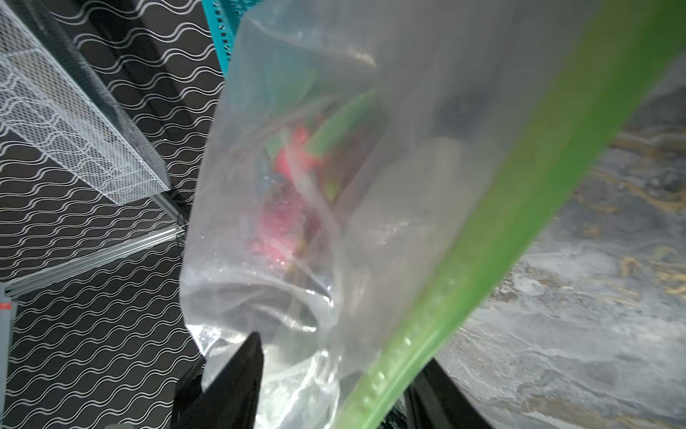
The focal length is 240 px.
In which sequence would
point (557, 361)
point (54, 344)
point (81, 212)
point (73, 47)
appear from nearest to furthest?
point (557, 361), point (73, 47), point (81, 212), point (54, 344)

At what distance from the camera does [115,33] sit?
1.385ft

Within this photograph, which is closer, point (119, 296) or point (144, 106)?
point (144, 106)

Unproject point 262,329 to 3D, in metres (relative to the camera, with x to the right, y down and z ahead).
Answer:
(-0.040, 0.062, 0.135)

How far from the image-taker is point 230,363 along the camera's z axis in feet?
0.252

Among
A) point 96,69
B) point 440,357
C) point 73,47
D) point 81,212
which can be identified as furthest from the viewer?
point 81,212

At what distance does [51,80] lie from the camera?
31.8 cm

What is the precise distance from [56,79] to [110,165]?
0.523 feet

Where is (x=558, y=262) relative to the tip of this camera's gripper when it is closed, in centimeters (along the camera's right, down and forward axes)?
(12.1, -2.5, 3.4)

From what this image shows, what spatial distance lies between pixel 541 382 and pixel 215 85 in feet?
2.298

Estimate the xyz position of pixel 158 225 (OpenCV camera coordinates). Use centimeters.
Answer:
(-63.3, 5.0, 86.4)

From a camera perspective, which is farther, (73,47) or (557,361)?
(73,47)

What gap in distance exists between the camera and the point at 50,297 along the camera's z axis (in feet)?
2.640

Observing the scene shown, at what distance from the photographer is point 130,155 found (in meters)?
0.448

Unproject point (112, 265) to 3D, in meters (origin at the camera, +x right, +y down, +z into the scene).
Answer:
(-0.804, 0.186, 0.870)

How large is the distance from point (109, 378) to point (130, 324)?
144 mm

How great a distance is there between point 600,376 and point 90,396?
1123 millimetres

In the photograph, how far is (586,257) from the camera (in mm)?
117

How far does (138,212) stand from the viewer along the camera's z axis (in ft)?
2.539

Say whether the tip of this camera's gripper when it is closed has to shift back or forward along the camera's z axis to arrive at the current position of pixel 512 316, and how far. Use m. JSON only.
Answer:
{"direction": "forward", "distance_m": 0.072}

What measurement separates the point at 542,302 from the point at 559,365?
40 millimetres

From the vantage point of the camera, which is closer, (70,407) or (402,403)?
(402,403)

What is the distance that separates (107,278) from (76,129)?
707 mm

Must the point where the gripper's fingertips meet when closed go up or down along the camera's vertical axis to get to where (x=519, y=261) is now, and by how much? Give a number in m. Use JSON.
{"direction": "up", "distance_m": 0.022}

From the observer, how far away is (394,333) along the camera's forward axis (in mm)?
90

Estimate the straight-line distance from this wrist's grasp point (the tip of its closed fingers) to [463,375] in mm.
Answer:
226

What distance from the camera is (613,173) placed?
0.324ft
